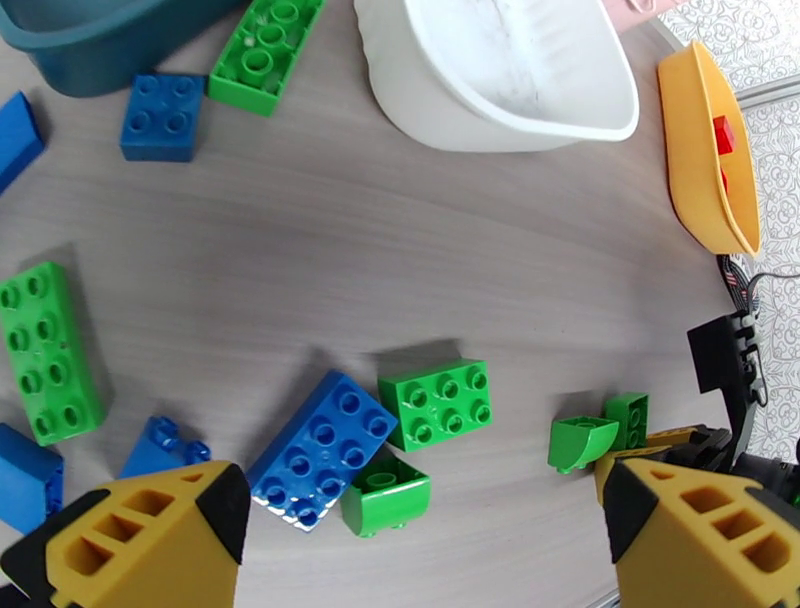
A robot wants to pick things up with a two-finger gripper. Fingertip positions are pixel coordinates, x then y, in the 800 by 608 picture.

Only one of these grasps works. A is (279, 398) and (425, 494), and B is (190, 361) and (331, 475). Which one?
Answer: A

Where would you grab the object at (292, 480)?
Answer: [[314, 358], [435, 455]]

